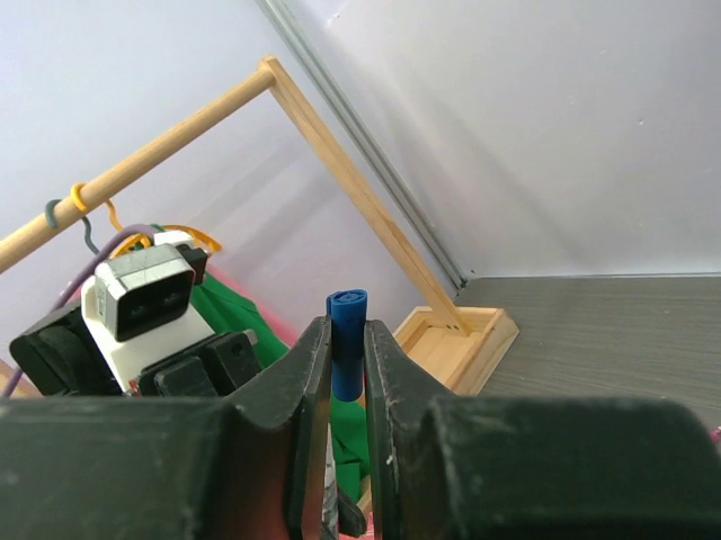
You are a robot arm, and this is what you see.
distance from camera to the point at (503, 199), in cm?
I'd estimate 79.2 cm.
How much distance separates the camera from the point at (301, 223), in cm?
It's about 85.7 cm away.
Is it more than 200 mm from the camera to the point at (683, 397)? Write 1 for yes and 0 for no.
1
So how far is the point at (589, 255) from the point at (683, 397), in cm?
I get 30.8 cm.
